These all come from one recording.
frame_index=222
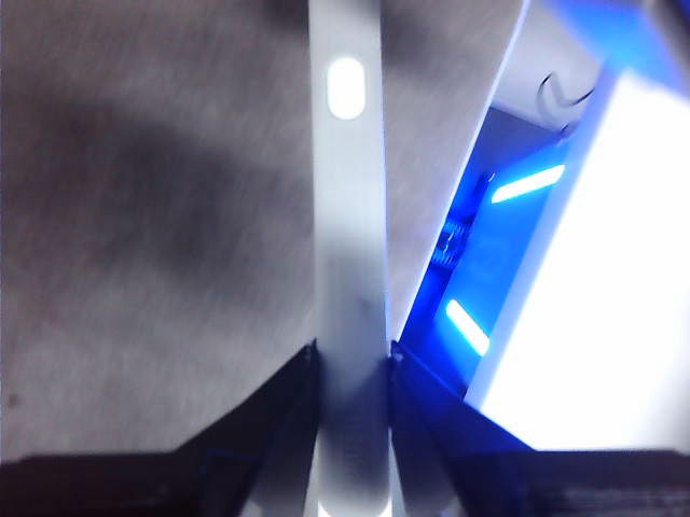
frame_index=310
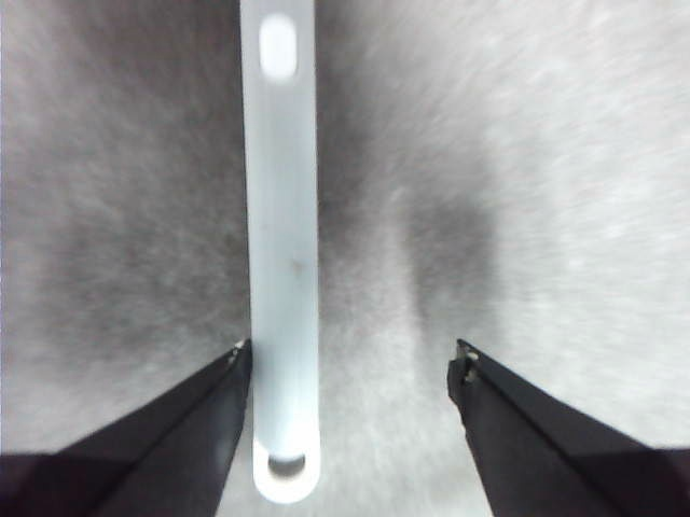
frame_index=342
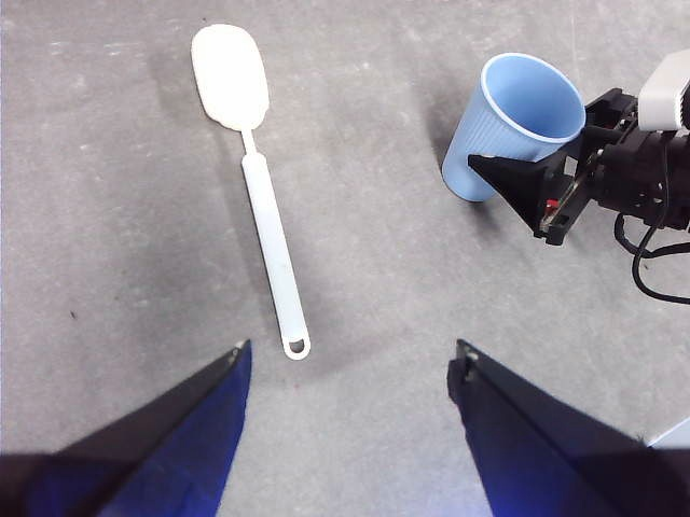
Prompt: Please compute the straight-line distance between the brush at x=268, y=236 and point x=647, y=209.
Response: ~26.5 centimeters.

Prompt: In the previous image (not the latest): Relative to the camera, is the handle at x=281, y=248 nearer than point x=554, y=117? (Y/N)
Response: Y.

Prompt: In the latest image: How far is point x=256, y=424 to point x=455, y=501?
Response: ~14.8 centimeters.

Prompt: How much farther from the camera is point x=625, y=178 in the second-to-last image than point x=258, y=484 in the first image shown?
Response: 10.1 centimeters.

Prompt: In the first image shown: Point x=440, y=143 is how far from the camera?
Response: ~22.3 centimeters.

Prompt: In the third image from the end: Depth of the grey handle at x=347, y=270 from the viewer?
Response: ~11.3 centimeters.

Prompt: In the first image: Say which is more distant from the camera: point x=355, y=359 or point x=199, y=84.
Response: Point x=199, y=84.

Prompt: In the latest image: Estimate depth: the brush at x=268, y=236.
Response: ~36.8 centimeters.

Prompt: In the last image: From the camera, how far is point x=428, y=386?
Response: ~37.0 centimeters.

